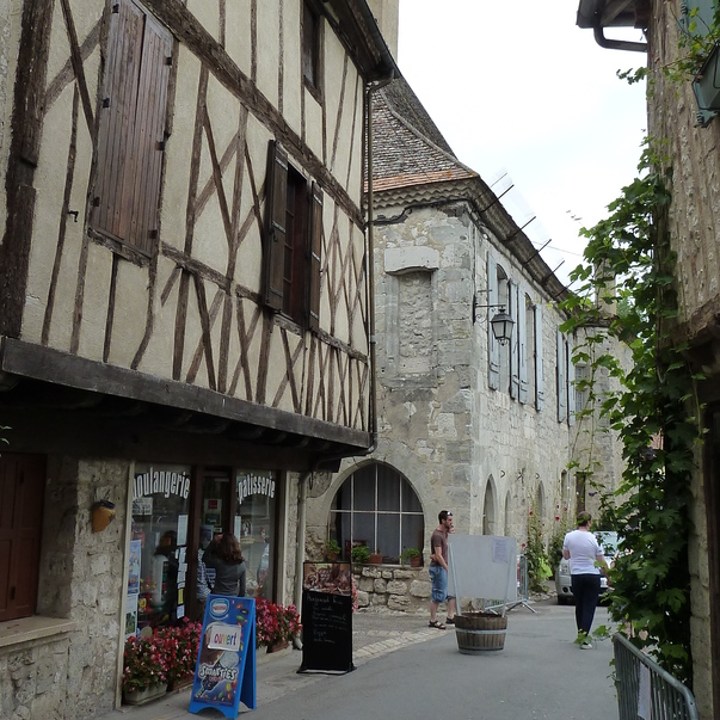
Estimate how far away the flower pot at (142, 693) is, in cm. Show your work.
Edges: (123, 699), (167, 690)
True size ≈ 33.9 cm
Size in the image = sqrt((167 - 123)^2 + (699 - 690)^2) = 45 px
Focal length ≈ 990 px
Distance = focal length * true size / size in the image = 990 * 33.9 / 45 = 745.8 cm
